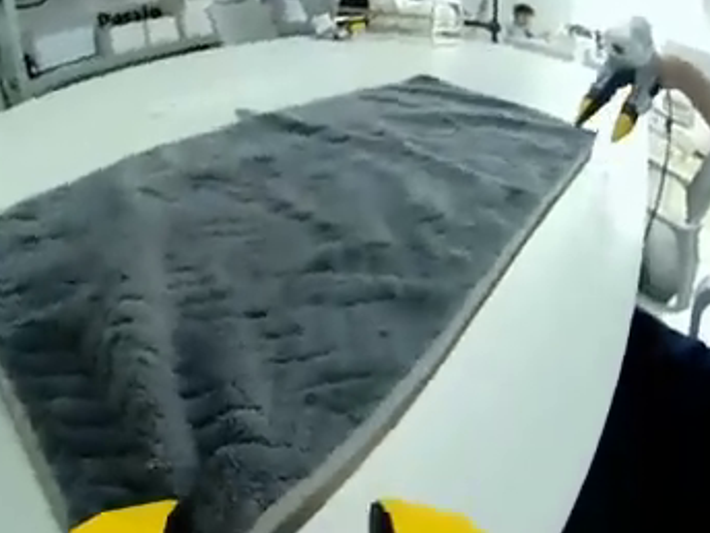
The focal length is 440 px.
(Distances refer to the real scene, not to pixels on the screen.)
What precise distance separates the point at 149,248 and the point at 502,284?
209 millimetres

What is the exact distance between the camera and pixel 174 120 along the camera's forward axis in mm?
500

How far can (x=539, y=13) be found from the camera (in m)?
4.88

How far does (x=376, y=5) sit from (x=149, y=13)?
190.9 cm

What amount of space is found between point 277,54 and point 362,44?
1.137 feet

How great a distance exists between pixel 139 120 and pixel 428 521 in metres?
0.58

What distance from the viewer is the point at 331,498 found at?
13.7 cm

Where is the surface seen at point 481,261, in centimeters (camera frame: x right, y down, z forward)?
(7.7, -0.4, 25.7)

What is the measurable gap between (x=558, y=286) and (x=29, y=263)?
333 mm

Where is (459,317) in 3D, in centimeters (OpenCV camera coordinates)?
(5.3, 2.4, 21.4)

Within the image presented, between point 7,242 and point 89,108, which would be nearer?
point 7,242

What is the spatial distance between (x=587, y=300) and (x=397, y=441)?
6.33 inches

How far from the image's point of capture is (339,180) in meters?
0.33

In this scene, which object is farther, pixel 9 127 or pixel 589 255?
pixel 9 127

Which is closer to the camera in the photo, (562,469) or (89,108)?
(562,469)

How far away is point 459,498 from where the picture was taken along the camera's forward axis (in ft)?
0.46

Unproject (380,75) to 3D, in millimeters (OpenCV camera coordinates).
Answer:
(59, -356, 767)

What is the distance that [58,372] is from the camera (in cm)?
15.8

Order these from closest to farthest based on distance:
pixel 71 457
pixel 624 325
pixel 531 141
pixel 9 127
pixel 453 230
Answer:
1. pixel 71 457
2. pixel 624 325
3. pixel 453 230
4. pixel 531 141
5. pixel 9 127

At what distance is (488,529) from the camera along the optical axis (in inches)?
5.12

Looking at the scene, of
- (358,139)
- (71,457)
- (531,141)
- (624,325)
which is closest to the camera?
(71,457)

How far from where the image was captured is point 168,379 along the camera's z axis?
163 mm

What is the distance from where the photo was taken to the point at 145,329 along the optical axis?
7.21 inches
